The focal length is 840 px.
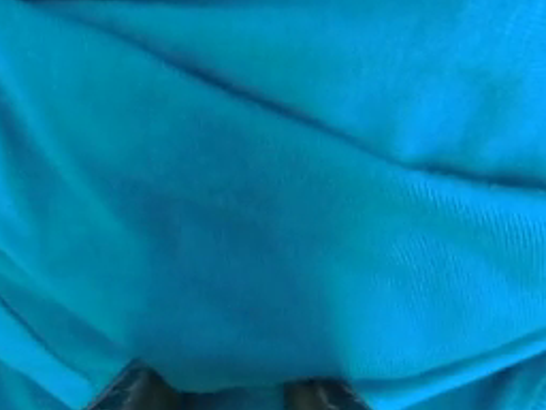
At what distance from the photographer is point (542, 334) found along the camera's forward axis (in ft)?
0.422

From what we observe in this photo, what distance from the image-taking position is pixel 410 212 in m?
0.106

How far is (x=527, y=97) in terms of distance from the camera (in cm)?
10.1

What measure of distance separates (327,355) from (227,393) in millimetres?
21

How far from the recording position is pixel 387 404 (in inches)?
5.14

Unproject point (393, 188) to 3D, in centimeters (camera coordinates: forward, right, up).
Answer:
(10.4, 1.5, 0.2)

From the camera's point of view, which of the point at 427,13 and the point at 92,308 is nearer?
the point at 427,13

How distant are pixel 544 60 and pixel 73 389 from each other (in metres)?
0.091

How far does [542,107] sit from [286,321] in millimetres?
44

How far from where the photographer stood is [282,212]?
107 millimetres

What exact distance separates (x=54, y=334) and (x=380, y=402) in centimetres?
5.2

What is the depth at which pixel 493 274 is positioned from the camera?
11.3 cm

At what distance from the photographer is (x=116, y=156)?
104mm

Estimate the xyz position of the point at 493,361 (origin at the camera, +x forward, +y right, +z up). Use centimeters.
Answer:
(12.8, 3.4, -2.4)

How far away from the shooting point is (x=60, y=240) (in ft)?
0.367

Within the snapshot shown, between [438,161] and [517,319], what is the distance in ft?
0.098

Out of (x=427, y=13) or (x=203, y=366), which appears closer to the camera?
(x=427, y=13)

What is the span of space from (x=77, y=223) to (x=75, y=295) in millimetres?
12

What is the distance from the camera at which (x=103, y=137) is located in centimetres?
10.3

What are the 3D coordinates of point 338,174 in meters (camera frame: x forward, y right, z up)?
(0.103, 0.008, 0.004)
